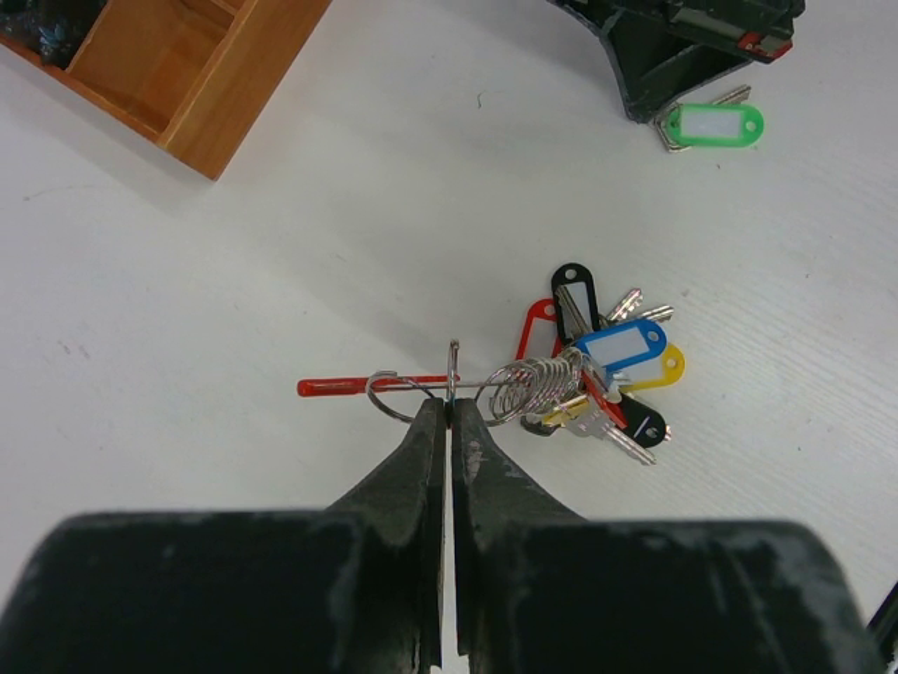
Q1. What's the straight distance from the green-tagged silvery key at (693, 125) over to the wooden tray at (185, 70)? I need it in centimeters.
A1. 31.7 centimeters

